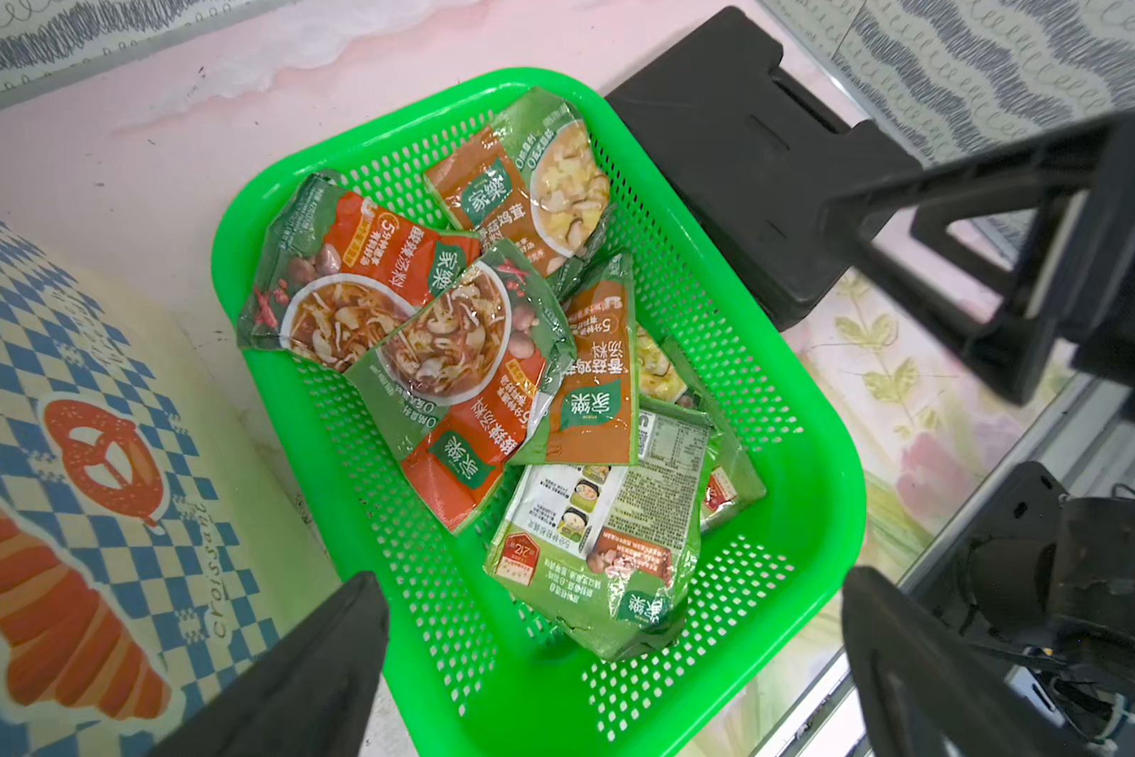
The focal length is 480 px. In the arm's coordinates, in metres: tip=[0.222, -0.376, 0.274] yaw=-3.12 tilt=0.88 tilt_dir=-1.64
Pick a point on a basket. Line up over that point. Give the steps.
Basket: pixel (498, 689)
Going straight down, the gripper lands at: (577, 561)
Gap right in the picture ≈ -0.042 m
Gap up in the picture ≈ -0.061 m
Picture right, in the arm's axes = (cos(yaw), sin(yaw)) = (cos(-3.12), sin(-3.12)) = (-1.000, -0.022)
Picture up, in the arm's axes = (-sin(yaw), cos(yaw)) = (0.022, -1.000)
Move = gap right * picture right + gap up * picture up = -0.042 * (-1.000, -0.022) + (-0.061) * (0.022, -1.000) = (0.041, 0.062) m
Target = tip + move = (0.222, -0.376) + (0.041, 0.062) = (0.263, -0.314) m
Length of the move = sqrt(0.041^2 + 0.062^2) = 0.074 m
Lined up to begin with (within 0.02 m)? 0.074 >= 0.02, so no
